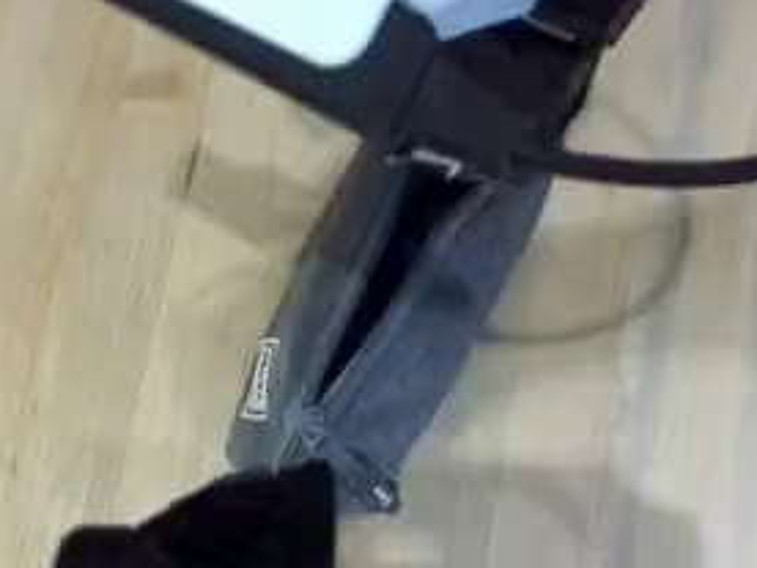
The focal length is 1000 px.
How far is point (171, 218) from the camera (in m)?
0.510
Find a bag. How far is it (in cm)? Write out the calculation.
Pixel: (421, 234)
Edge pixels: (294, 274), (464, 357)
Span in the image = √((464 − 294)² + (357 − 274)²) = 189 px
Physical span ≈ 8.0 cm
Depth = focal length × physical span / span in the image = 1000 × 8.0 / 189 = 42.3 cm
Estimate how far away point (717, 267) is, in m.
0.483
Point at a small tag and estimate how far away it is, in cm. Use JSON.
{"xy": [256, 404], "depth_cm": 44.0}
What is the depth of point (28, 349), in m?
0.507
